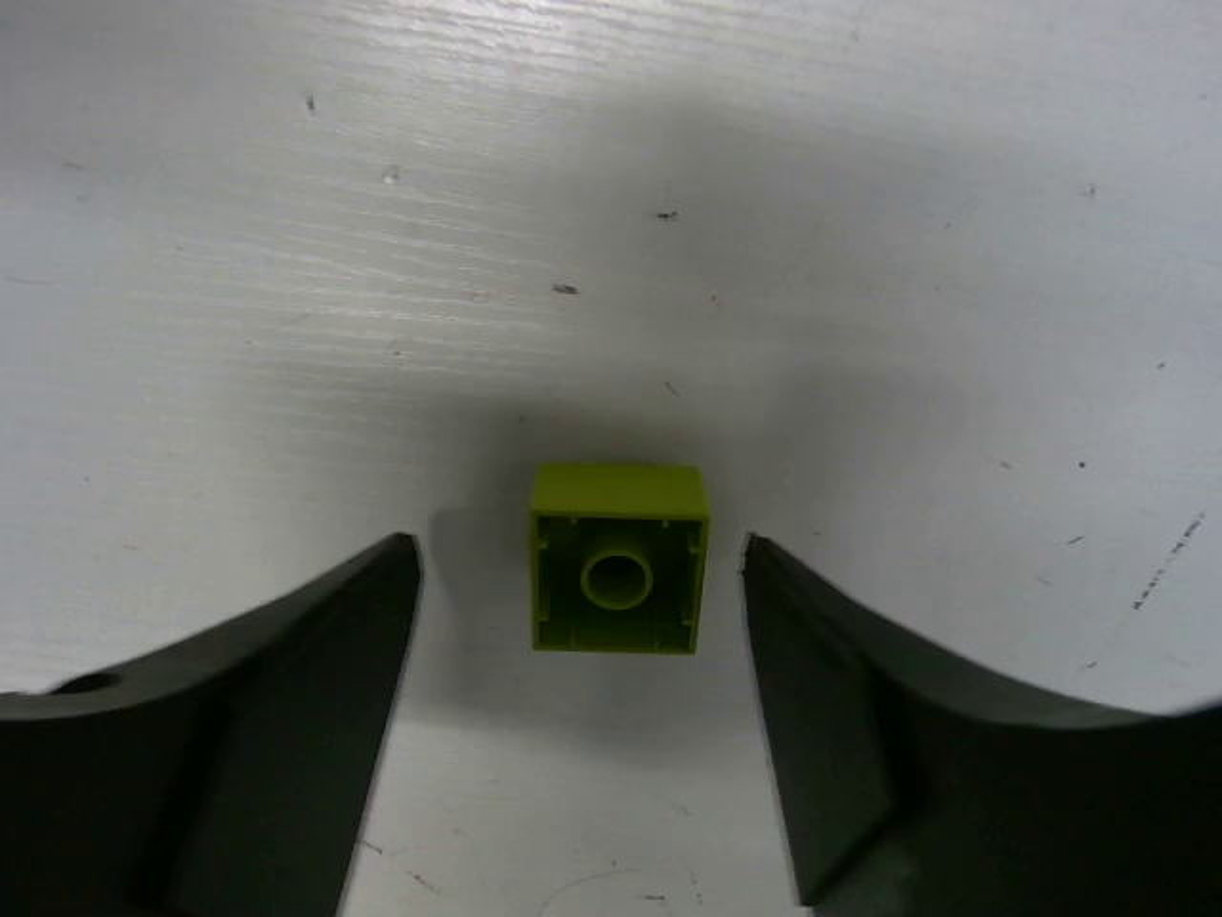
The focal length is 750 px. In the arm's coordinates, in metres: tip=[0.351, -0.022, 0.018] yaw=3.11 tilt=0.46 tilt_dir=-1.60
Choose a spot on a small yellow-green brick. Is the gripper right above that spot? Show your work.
Small yellow-green brick: pixel (615, 560)
Where the gripper would land: (579, 553)
Gap right in the picture ≈ 0.007 m
Gap up in the picture ≈ 0.001 m
Picture right, in the arm's axes = (cos(yaw), sin(yaw)) = (cos(3.11), sin(3.11)) = (-1.000, 0.032)
Picture up, in the arm's axes = (-sin(yaw), cos(yaw)) = (-0.032, -1.000)
Move = gap right × picture right + gap up × picture up = 0.007 × (-1.000, 0.032) + 0.001 × (-0.032, -1.000) = (-0.007, -0.001) m
Target = tip + move = (0.351, -0.022) + (-0.007, -0.001) = (0.344, -0.023) m
Distance to move = √((-0.007)² + (-0.001)²) = 0.007 m
Lined up (within 0.02 m)? 0.007 < 0.02, so yes
